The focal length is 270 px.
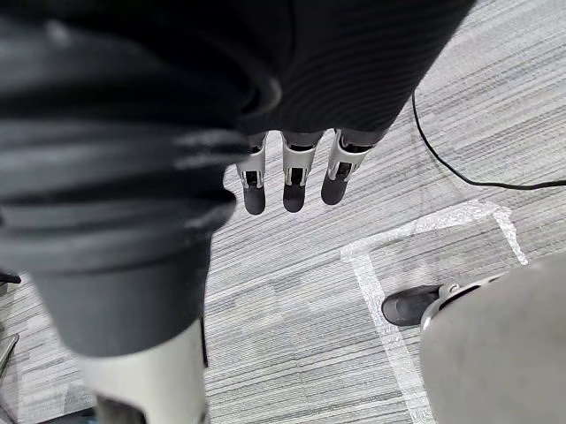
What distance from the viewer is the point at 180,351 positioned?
0.063m

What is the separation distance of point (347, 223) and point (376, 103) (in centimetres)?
53.9

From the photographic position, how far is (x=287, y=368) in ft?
1.967

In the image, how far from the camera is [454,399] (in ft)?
0.503

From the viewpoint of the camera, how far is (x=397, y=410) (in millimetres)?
514

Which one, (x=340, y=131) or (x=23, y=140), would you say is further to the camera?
(x=340, y=131)

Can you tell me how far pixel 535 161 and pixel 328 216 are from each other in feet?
1.309

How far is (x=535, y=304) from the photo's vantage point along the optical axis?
153 millimetres

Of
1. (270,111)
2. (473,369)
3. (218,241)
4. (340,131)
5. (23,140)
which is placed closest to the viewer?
(23,140)

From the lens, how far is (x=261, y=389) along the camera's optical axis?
615 millimetres

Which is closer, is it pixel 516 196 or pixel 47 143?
pixel 47 143

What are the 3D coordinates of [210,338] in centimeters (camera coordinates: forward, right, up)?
(68.1, -16.2, -29.3)

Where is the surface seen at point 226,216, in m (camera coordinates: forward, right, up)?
(0.064, -0.012, 0.002)

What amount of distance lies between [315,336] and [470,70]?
657 millimetres

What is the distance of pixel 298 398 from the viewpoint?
58.3cm

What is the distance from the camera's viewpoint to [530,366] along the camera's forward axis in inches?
4.95

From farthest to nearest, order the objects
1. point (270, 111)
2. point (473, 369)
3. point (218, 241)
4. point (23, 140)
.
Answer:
point (218, 241)
point (473, 369)
point (270, 111)
point (23, 140)

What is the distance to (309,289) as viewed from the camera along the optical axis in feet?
1.987

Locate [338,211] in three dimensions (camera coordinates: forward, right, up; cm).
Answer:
(60.7, 14.5, 2.8)

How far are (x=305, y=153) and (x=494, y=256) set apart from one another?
1.760 ft

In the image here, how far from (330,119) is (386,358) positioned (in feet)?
1.904

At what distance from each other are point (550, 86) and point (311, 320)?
2.190ft

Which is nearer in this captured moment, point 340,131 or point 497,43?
point 340,131
